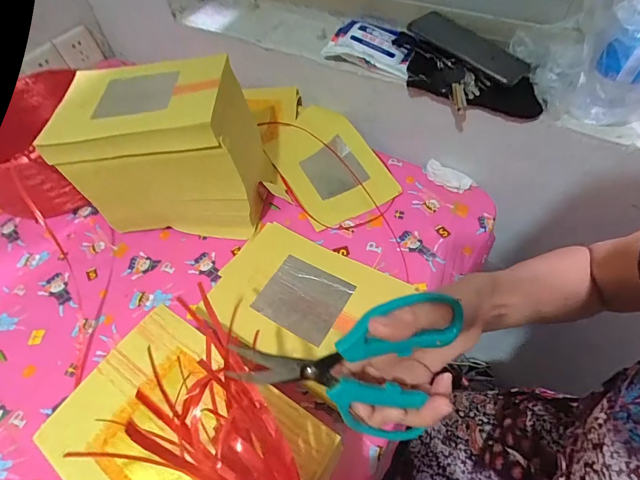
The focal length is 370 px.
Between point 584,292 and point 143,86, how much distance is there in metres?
0.651

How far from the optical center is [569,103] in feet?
1.516

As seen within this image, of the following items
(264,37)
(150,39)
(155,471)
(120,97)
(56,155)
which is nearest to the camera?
(155,471)

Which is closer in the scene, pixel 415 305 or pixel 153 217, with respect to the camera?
pixel 415 305

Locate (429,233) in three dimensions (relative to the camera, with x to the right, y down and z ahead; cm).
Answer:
(16.3, -1.0, 55.3)

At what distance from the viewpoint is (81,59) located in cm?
89.9

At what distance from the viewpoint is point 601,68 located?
0.406 m

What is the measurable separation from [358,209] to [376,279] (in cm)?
17.6

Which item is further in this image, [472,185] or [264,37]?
[264,37]

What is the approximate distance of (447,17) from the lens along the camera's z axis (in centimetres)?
54.1

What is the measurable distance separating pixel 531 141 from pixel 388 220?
220 mm

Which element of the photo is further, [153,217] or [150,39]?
[150,39]

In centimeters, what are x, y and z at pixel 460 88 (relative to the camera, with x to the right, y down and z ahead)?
(18.7, -20.3, 49.5)

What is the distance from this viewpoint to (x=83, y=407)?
35.2cm

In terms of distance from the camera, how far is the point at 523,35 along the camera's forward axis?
0.495 m

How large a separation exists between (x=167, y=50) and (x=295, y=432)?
0.882 m

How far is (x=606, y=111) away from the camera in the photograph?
0.448 meters

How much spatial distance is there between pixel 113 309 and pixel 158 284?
0.068m

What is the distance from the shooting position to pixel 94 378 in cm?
36.7

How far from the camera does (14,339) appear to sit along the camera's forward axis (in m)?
0.513

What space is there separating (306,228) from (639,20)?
0.439 metres

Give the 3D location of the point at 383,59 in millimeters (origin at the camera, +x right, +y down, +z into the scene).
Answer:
(97, -278, 571)

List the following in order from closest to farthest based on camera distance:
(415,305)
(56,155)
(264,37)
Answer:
(415,305)
(56,155)
(264,37)
